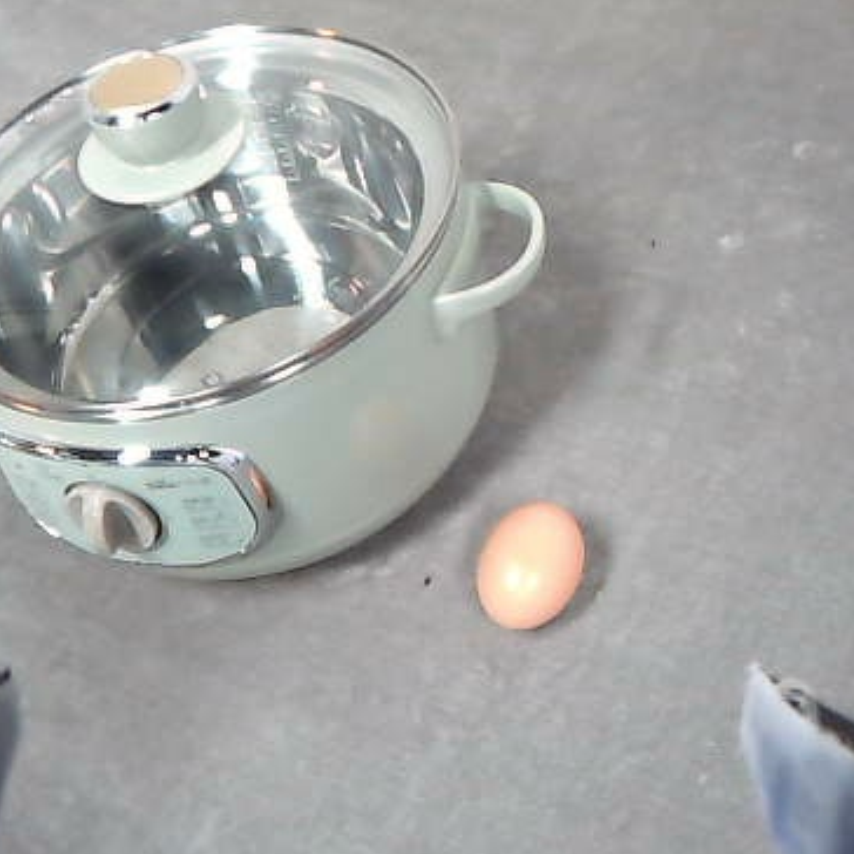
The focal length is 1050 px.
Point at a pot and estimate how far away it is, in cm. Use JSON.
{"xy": [343, 437], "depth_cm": 41.8}
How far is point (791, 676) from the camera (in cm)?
42.3
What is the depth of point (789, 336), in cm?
51.8
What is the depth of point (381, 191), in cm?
48.4
